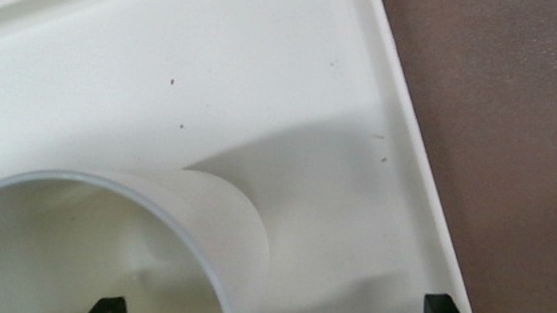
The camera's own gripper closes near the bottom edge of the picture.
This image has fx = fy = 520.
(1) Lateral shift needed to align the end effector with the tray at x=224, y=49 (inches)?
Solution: 0.8 in left, more or less.
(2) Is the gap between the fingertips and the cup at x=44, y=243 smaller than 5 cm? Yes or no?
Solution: No
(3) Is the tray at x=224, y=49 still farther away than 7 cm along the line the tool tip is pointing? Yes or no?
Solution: No
